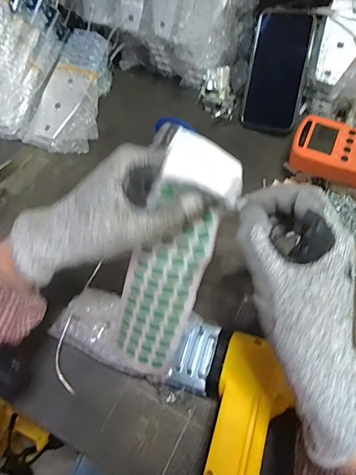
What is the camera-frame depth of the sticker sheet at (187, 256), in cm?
30.2
